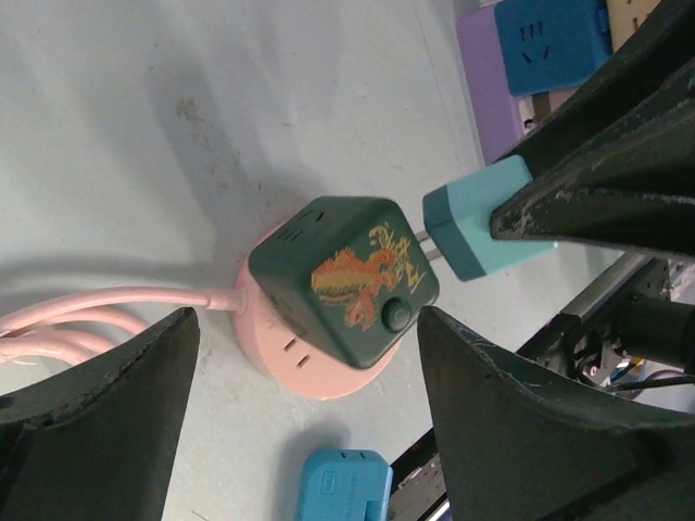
Query: Nearer to camera: point (559, 385), or point (275, 396)?
Result: point (559, 385)
Query: distance camera point (605, 223)
Result: 17.6 centimeters
Query: Who's farther from the camera here, point (377, 223) or point (611, 292)?
Result: point (611, 292)
Query: Which object lies further away from the lens, point (667, 282) or point (584, 23)?
Result: point (667, 282)
